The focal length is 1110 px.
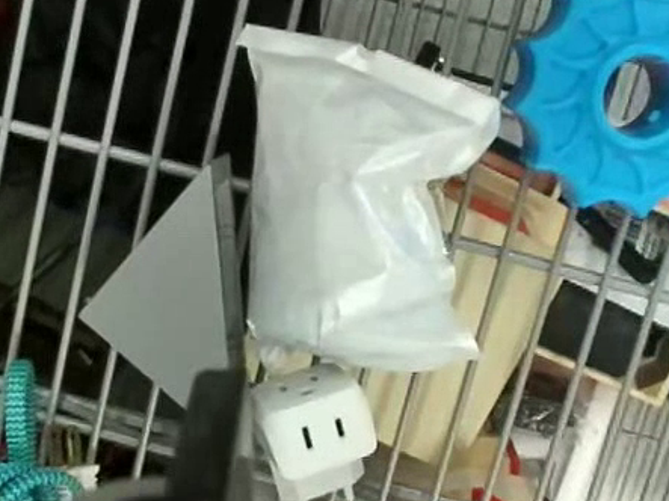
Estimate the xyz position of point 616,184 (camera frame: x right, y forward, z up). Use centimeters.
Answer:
(10.0, 38.9, 2.3)

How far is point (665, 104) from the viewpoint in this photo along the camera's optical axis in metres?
0.394

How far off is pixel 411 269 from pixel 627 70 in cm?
10.6

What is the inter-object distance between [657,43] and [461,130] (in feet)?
0.240

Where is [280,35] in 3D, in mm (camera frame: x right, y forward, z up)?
(-20, 425, 81)

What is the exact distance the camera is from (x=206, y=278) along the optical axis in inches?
16.83

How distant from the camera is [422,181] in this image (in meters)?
0.407

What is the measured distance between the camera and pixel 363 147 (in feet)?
1.329

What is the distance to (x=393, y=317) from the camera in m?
0.416

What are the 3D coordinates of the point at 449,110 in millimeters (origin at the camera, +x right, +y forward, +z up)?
(41, 395, 49)

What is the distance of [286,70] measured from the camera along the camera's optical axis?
423mm

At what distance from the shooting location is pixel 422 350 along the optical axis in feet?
1.370

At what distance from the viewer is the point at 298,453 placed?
0.435 meters

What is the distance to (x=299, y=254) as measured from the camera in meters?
0.423
